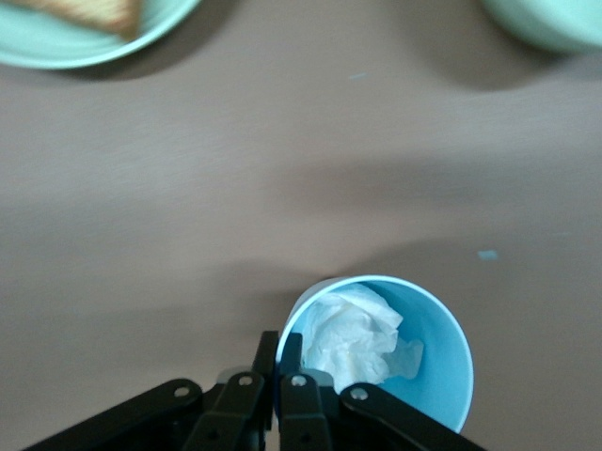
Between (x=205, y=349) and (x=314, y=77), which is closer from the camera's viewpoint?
(x=314, y=77)

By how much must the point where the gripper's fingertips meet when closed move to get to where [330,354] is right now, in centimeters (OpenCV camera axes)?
(2.4, 0.1, 2.0)

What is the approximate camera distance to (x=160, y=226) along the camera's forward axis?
0.218 m

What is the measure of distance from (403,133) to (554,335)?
16.6 cm

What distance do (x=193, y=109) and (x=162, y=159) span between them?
0.112 ft

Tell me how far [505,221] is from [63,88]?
0.271m

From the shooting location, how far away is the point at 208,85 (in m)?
0.206

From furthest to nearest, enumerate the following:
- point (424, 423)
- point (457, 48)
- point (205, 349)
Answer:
point (205, 349), point (457, 48), point (424, 423)

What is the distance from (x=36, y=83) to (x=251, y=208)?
0.139 meters

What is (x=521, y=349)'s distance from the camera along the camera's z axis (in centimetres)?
23.8

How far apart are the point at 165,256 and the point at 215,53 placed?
122 mm

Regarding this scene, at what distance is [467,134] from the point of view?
8.43 inches

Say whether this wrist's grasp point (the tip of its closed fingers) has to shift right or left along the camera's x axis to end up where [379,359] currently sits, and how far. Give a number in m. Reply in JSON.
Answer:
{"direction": "right", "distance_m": 0.050}

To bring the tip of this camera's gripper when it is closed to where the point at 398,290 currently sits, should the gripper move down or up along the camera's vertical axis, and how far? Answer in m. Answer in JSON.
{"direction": "up", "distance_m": 0.031}

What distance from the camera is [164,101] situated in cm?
20.6

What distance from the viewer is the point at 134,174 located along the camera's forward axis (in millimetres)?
213

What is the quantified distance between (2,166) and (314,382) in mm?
218

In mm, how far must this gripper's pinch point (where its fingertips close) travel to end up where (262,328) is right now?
68

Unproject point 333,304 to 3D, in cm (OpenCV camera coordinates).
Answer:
(1.5, 3.9, 18.7)

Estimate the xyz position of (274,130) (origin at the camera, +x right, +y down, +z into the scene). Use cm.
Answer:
(-1.7, -5.8, 21.1)

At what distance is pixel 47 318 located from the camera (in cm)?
22.5

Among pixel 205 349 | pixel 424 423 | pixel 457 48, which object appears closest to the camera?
pixel 424 423

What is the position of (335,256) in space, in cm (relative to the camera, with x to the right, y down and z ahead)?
(1.9, 1.7, 22.4)

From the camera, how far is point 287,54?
0.204m

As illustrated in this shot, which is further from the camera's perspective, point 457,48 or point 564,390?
point 564,390

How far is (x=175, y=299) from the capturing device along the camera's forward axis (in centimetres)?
22.6
